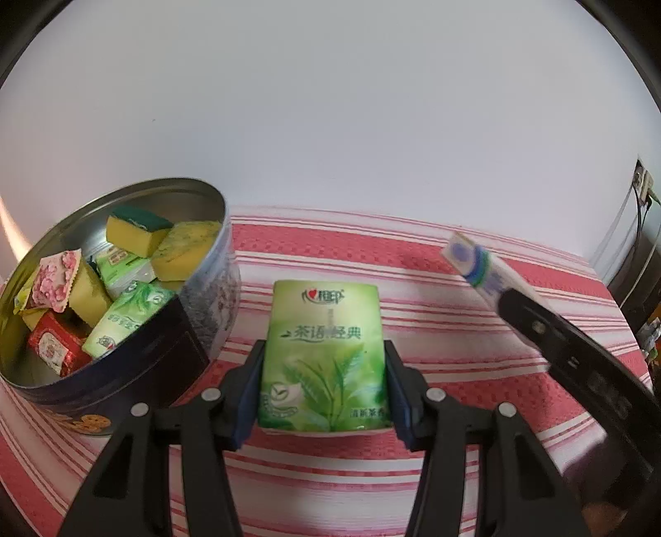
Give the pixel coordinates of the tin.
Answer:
[124, 331]

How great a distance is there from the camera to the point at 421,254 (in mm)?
283

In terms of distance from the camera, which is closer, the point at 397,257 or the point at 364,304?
the point at 364,304

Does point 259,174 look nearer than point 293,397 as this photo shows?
No

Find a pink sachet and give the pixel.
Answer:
[56, 281]

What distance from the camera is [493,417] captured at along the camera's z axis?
0.064 m

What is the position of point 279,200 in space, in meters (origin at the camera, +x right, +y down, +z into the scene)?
(-0.066, -0.109, 0.330)

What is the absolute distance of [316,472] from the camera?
0.119 metres

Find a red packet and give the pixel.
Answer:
(54, 349)

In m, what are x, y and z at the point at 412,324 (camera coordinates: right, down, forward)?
(0.072, 0.037, 0.208)

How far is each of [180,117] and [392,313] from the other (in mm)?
362

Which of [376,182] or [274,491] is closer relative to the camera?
[274,491]

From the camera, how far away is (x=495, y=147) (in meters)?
0.249

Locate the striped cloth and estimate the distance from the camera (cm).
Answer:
(413,256), 27.9 cm

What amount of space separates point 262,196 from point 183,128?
159 mm

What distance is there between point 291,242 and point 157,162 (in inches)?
10.17

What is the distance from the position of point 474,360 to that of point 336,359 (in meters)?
0.151

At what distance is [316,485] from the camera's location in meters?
0.112

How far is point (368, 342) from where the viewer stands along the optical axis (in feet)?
0.343

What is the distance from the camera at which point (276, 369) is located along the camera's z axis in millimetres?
96

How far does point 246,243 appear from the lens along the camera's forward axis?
0.272 metres
